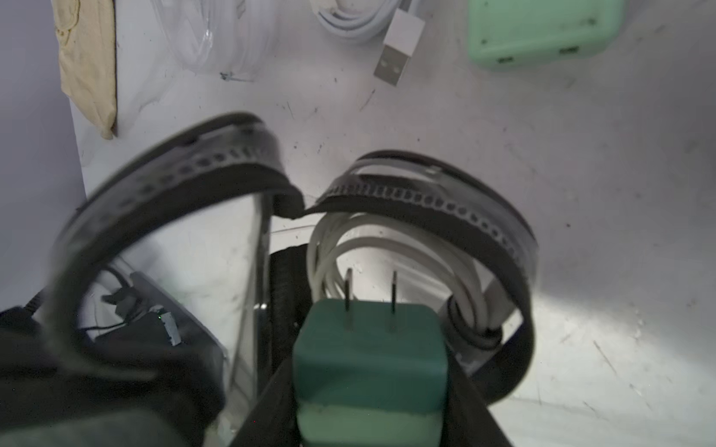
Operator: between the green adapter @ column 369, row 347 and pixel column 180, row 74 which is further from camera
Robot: Pixel column 180, row 74.
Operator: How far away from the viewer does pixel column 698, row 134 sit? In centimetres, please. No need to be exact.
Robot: 8 centimetres.
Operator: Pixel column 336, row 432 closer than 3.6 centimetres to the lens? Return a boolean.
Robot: False
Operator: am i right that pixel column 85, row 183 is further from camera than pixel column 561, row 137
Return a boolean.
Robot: True
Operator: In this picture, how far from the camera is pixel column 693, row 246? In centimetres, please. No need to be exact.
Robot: 9 centimetres.
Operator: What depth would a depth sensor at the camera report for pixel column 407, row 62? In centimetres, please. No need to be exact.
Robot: 12 centimetres.
